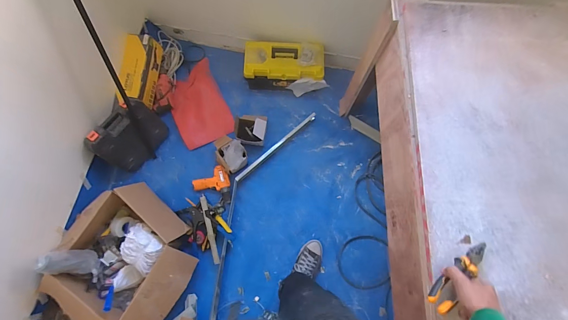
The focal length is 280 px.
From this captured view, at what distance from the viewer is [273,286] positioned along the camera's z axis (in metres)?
1.291

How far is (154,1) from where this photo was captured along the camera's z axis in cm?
137.3

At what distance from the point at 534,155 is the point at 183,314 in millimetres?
1360

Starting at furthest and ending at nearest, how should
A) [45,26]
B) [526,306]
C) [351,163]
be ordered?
[351,163], [45,26], [526,306]

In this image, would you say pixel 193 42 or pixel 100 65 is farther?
pixel 193 42

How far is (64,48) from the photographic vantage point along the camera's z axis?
1.024 m

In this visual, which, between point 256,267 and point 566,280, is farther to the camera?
point 256,267

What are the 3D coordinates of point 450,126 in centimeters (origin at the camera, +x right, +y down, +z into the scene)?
(44.2, -8.8, 75.0)

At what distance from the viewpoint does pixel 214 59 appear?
5.052 feet

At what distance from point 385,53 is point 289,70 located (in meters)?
0.531

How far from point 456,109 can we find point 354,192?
0.712 m

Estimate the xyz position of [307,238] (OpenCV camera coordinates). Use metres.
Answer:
(0.110, 0.373, 1.346)

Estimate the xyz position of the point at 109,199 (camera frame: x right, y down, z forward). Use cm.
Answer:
(-71.5, 16.1, 115.7)

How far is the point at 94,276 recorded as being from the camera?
1138mm

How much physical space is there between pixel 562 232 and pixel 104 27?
172.6 centimetres

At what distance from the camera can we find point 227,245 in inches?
50.61

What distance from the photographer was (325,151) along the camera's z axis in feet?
4.757

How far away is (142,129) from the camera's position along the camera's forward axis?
1246 millimetres

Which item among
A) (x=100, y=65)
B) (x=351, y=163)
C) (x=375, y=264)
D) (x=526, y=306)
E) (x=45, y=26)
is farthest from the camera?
(x=351, y=163)

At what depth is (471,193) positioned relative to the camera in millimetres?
702

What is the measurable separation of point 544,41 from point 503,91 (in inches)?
9.29

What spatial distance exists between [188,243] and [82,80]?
800mm

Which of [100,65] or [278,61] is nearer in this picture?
[100,65]
